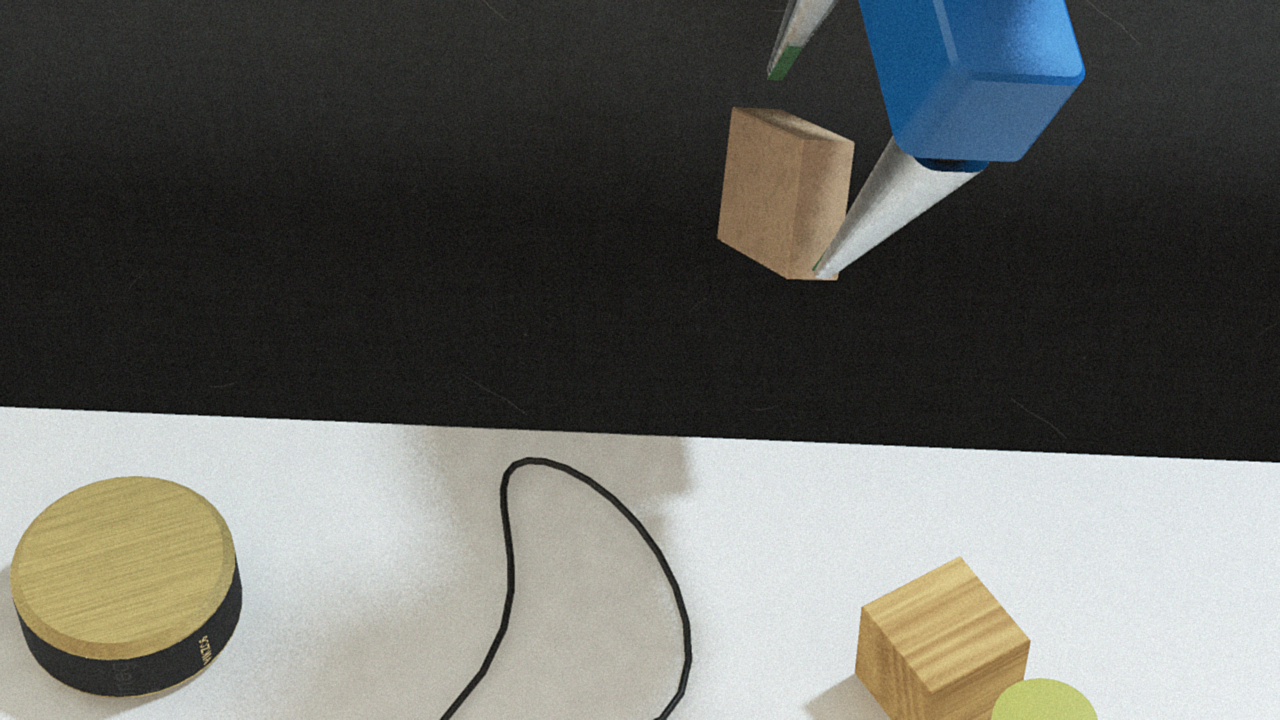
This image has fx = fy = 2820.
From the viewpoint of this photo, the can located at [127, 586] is 1060 millimetres away.
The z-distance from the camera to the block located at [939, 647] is 1031 millimetres.
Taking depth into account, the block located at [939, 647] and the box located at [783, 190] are 181 millimetres apart.
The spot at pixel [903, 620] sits 1038 millimetres from the camera.
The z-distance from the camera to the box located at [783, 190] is 1064 millimetres.
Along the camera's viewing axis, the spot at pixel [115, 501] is 1085 millimetres out.
